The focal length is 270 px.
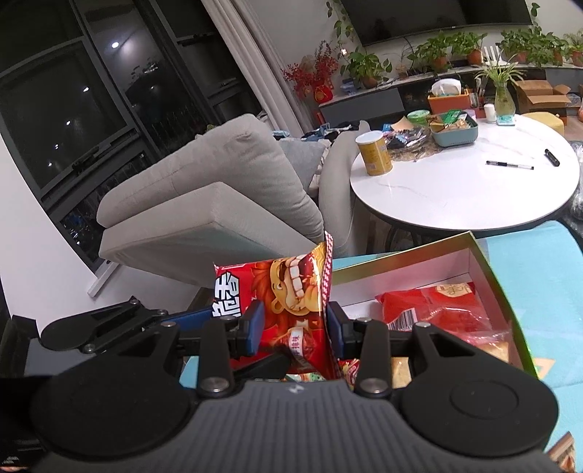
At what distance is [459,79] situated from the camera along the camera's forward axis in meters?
1.445

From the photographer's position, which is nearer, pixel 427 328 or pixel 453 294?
pixel 427 328

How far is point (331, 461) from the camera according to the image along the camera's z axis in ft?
0.112

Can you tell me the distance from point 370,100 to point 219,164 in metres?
1.864

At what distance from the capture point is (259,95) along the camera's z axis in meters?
1.933

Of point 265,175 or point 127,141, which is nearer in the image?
point 265,175

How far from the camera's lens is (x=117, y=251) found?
1.892 ft

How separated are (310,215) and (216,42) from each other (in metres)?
2.021

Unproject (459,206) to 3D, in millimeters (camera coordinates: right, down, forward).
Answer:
(366, -79, 516)

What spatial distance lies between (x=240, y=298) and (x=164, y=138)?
4.964ft

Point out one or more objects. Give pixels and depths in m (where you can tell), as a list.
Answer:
- wrapped cake (499, 349): 0.150 m
- green box (492, 277): 0.207 m
- teal table (547, 255)

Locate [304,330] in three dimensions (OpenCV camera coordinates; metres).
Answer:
(0.006, 0.046, 0.136)

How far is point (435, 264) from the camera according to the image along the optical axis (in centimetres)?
28.4

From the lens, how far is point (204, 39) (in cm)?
159.6

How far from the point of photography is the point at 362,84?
1.872 meters

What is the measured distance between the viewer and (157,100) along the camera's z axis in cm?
129.4

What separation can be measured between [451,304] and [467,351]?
162 millimetres

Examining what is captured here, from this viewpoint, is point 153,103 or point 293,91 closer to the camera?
point 153,103
